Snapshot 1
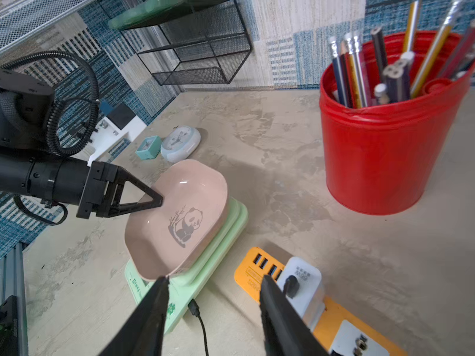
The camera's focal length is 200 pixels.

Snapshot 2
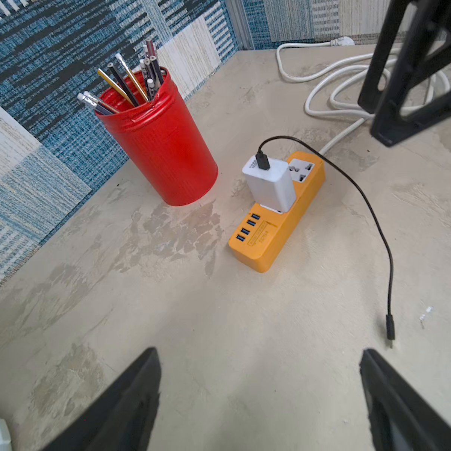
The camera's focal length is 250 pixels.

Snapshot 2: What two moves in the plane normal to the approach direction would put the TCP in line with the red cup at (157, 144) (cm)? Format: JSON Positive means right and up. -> {"right_cm": -13, "up_cm": 2}
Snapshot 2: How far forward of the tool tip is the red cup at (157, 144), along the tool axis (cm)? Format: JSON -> {"value_cm": 27}
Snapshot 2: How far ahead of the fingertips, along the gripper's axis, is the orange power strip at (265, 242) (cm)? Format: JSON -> {"value_cm": 18}
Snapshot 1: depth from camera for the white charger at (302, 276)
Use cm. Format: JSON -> {"value_cm": 17}
